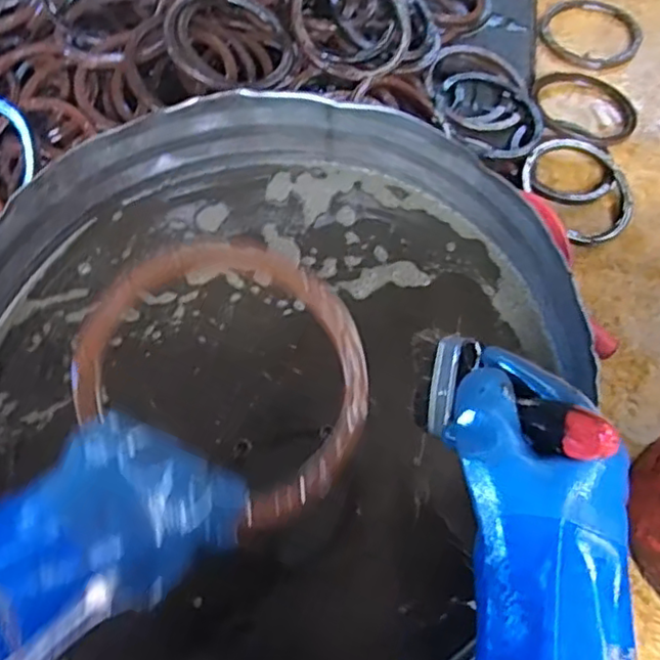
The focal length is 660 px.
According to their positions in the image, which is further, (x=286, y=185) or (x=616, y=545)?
(x=286, y=185)

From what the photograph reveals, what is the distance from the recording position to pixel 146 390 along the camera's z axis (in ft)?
2.020

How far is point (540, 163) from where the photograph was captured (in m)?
1.110

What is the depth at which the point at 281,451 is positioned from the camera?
582 millimetres

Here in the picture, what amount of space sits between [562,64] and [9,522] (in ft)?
4.029

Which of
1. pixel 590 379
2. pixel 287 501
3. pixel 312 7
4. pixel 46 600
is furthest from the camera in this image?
pixel 312 7

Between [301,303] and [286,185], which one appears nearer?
[301,303]

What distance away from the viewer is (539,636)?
0.933ft

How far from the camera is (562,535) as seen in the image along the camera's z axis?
0.312m

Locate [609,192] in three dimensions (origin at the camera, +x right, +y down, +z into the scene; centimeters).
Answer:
(45.1, -22.2, 107.8)

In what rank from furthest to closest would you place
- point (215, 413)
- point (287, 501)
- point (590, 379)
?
point (215, 413), point (590, 379), point (287, 501)

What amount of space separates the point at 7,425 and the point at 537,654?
505mm

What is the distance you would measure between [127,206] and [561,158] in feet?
2.438

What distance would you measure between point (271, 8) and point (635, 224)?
0.669 m

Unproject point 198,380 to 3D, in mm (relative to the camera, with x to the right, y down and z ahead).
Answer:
(-124, 47, 620)

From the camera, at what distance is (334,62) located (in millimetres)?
1026

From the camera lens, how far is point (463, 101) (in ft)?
3.839

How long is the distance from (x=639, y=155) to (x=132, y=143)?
86.0 cm

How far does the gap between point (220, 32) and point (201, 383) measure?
0.677m

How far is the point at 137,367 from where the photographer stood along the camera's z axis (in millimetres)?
625

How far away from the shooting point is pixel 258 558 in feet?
2.167

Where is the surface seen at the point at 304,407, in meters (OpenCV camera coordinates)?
(-0.023, 0.069, 0.591)

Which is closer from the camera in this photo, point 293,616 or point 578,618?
point 578,618
